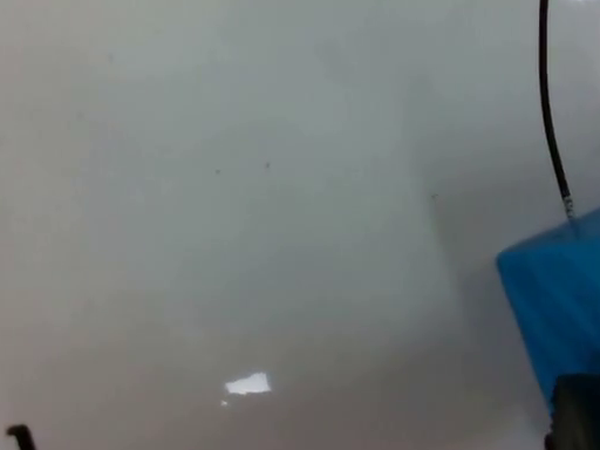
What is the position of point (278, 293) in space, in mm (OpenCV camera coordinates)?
(-4, 12, 131)

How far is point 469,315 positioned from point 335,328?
0.030 m

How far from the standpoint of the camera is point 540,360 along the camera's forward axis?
0.140 m

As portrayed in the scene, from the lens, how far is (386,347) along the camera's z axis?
13.8 cm

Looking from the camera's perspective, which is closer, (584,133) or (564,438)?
(564,438)

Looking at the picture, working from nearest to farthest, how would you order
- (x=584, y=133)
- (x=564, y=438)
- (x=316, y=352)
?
1. (x=564, y=438)
2. (x=316, y=352)
3. (x=584, y=133)

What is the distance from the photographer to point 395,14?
0.148 meters

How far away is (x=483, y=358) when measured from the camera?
0.145 meters

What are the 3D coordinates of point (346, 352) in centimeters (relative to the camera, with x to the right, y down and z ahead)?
(0.9, 2.4, 13.4)

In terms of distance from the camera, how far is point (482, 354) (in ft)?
0.476

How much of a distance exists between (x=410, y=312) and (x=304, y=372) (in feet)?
0.083

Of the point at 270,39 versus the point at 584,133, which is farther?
the point at 584,133

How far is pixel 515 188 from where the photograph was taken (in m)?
0.154

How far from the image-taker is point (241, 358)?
12.6 centimetres

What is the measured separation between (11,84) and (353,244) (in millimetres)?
65

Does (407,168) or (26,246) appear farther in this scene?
(407,168)

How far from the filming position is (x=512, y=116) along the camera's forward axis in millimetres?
156

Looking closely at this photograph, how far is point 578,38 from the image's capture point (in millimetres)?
166

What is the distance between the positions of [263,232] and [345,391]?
3.3cm

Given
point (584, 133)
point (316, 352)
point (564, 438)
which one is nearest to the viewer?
point (564, 438)

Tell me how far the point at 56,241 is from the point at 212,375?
0.034 m

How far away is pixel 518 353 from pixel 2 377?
98 millimetres

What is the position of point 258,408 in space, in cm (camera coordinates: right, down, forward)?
(-0.7, 3.2, 12.6)
